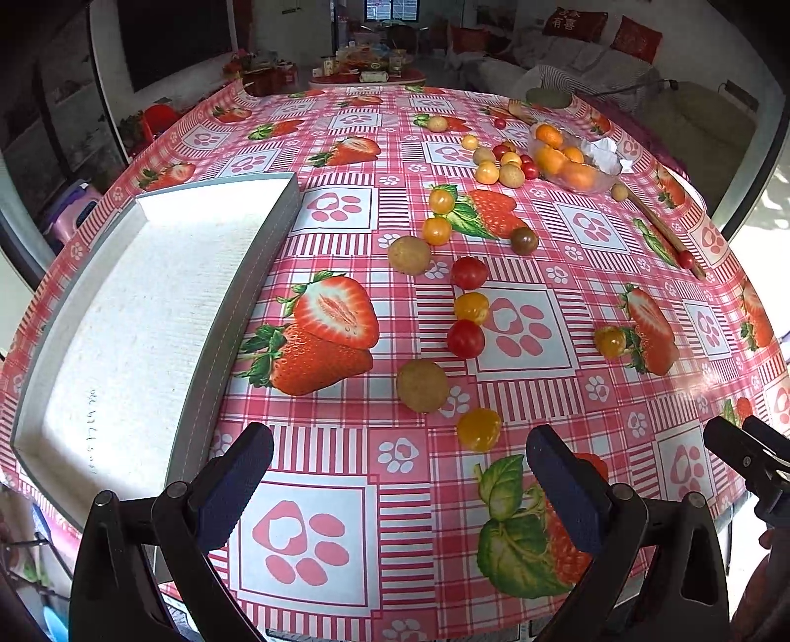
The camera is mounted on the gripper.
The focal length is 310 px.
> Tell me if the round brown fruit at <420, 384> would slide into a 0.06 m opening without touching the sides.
Yes.
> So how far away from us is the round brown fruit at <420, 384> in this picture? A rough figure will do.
14 cm.
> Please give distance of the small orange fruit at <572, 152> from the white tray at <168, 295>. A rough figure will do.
46 cm.
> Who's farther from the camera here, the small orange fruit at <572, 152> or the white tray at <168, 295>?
The small orange fruit.
